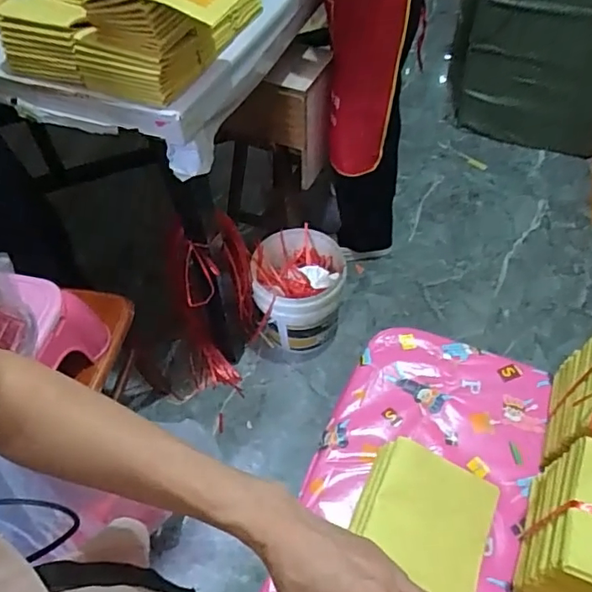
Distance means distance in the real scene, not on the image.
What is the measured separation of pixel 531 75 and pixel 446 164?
0.37 m

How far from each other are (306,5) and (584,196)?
1111 millimetres

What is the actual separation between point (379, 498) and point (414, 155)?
63.87 inches

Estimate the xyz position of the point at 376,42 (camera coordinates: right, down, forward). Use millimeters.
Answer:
(179, -562, 1204)

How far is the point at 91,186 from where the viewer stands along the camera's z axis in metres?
1.63

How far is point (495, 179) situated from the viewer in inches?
72.94

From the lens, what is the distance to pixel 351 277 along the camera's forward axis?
164.9cm

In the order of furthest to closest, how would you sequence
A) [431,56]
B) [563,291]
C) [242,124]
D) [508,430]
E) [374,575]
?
1. [431,56]
2. [563,291]
3. [242,124]
4. [508,430]
5. [374,575]

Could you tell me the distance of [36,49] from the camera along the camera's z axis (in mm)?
910

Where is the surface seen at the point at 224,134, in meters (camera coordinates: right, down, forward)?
(-0.180, -0.407, 1.371)

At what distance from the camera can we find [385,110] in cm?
129.7

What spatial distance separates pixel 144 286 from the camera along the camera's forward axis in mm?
1718

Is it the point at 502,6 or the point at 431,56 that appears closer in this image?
the point at 502,6

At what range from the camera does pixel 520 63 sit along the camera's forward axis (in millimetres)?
1735

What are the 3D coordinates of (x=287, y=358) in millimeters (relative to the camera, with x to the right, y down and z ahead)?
(-23, 176, 1519)

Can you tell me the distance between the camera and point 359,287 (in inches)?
64.34

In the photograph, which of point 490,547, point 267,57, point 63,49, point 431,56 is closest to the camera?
point 490,547

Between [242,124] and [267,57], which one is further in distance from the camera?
[242,124]

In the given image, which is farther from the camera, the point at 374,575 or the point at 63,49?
the point at 63,49

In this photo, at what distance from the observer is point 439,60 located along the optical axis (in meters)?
2.58

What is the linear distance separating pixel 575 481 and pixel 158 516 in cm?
88.8

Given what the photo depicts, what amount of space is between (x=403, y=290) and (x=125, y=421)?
4.312ft

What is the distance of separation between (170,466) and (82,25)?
2.523 ft
